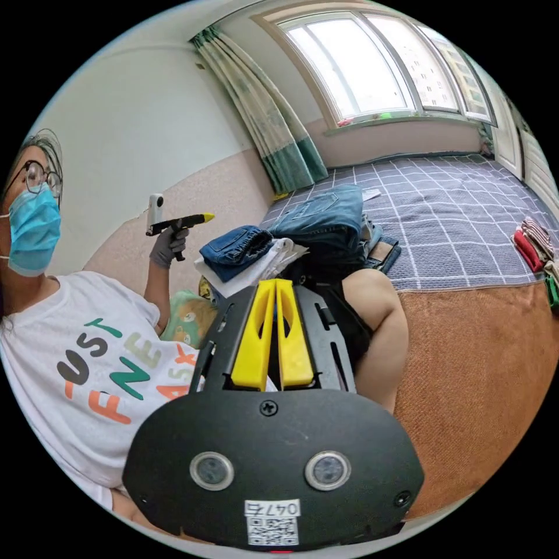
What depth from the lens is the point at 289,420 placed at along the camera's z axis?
40 millimetres

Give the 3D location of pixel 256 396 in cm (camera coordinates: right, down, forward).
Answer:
(-0.8, 3.9, 4.8)

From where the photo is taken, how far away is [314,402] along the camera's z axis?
0.045m

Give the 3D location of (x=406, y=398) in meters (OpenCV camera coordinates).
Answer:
(0.232, 0.214, 0.199)

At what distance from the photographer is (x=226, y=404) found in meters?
0.044

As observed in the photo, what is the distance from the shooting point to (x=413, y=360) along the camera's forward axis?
23.8 cm

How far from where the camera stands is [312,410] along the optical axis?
0.141 ft

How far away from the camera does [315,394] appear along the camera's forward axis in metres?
0.048

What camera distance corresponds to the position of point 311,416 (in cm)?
4.1

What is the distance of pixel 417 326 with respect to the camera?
0.898ft

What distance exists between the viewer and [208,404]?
4.3 cm

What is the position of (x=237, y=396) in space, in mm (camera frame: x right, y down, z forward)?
(-15, 39, 47)

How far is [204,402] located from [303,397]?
1.35 inches
